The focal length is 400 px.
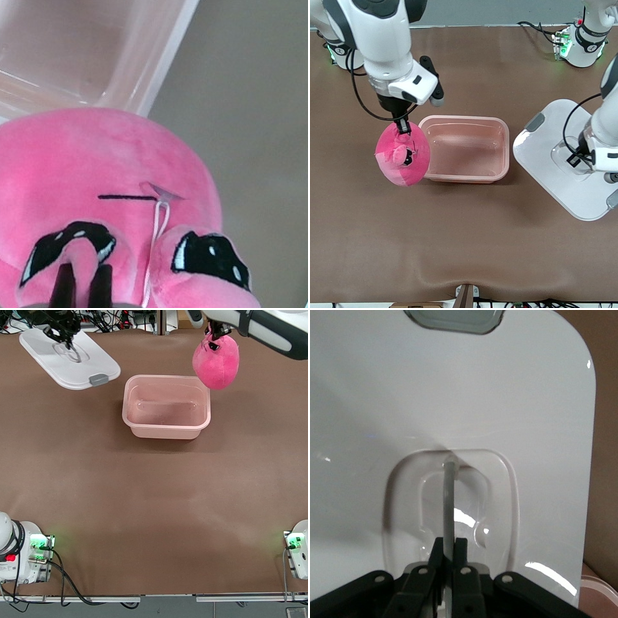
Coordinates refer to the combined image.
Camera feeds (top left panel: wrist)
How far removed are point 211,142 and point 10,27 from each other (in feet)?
1.021

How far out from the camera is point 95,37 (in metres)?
0.494

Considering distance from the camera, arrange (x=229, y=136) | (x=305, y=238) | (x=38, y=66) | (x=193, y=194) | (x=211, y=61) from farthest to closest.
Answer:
(x=305, y=238), (x=229, y=136), (x=211, y=61), (x=38, y=66), (x=193, y=194)

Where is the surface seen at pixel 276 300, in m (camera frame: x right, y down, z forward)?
(0.200, 0.240, 0.677)

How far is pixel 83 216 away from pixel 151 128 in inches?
2.86

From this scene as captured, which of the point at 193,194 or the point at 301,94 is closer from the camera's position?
the point at 193,194

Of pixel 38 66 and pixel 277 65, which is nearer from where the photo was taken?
pixel 38 66

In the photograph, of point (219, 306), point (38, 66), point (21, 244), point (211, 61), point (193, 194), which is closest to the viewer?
point (219, 306)

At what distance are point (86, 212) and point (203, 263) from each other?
0.065m

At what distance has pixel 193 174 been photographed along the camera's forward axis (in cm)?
24.0

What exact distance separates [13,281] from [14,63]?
1.153ft

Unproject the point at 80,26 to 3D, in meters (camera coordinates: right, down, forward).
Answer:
(-0.092, -0.161, 0.487)

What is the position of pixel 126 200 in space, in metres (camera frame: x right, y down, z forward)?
(-0.015, 0.025, 0.213)

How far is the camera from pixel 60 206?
0.209 meters

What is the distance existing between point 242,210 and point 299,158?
0.113 m

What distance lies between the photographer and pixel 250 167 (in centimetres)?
59.6

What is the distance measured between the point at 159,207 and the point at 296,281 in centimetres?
53.9

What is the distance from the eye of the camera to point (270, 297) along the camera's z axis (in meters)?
0.673

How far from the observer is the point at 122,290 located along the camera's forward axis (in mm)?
171

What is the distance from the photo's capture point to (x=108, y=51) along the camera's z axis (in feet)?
1.648

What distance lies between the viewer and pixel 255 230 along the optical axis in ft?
2.067

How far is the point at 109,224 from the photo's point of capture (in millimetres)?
187

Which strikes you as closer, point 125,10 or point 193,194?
point 193,194
